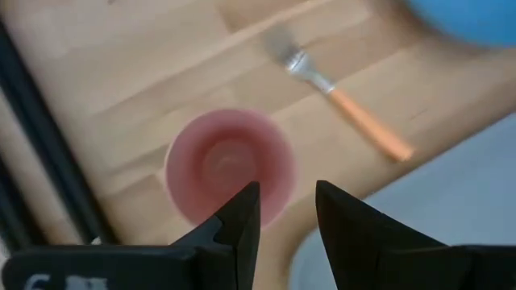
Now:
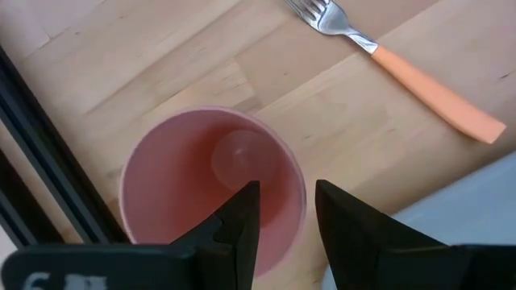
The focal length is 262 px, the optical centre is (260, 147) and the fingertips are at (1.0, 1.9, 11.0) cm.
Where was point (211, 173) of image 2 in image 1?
[204, 172]
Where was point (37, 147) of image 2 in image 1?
[44, 142]
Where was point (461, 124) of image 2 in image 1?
[386, 147]
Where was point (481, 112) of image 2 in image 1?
[397, 139]
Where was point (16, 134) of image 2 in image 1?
[27, 128]
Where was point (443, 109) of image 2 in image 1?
[374, 136]
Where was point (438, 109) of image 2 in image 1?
[371, 136]
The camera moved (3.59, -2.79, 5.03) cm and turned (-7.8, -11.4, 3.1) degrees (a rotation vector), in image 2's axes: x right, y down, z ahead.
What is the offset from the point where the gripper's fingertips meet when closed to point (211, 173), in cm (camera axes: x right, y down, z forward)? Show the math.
Match in image 1: (204, 172)
Lens distortion: small
With the camera's turn undone = (204, 172) rotated by (7.8, 11.4, -3.1) degrees = (258, 138)
Disparity in x = 258 − 211 = 47 px
Pixels from centre = 258 − 260 = -2 px
Depth = (focal length × move right − pixels from centre × move ahead) ÷ disparity = (262 × 3.59 − (-2) × 5.03) ÷ 47 = (940.58 − (-10.06)) ÷ 47 = 950.64 ÷ 47 = 20.2 cm
Right of the camera = (x − centre x) × depth ÷ focal length = (211 − 260) × 20.2 ÷ 262 = -3.8 cm
Down from the camera = (y − centre y) × depth ÷ focal length = (173 − 147) × 20.2 ÷ 262 = 2.0 cm
Offset = (right, down, depth) − fingertips = (-3.8, 2.0, 20.2) − (1.0, 1.9, 11.0) = (-4.8, 0.1, 9.2) cm
Between the fingers? no
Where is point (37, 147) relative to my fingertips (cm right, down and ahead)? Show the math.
Match in image 1: (44, 142)
Lens distortion: small
With the camera's turn undone = (44, 142) rotated by (7.8, 11.4, -3.1) degrees = (118, 118)
Disparity in x = 118 − 37 = 81 px
Pixels from centre = 118 − 260 = -142 px
Depth = (focal length × move right − pixels from centre × move ahead) ÷ disparity = (262 × 3.59 − (-142) × 5.03) ÷ 81 = (940.58 − (-714.26)) ÷ 81 = 1654.84 ÷ 81 = 20.4 cm
Right of the camera ≈ -17.6 cm
Down from the camera ≈ 0.0 cm
Offset = (right, down, depth) − fingertips = (-17.6, 0.0, 20.4) − (1.0, 1.9, 11.0) = (-18.6, -1.9, 9.4) cm
Between the fingers? no
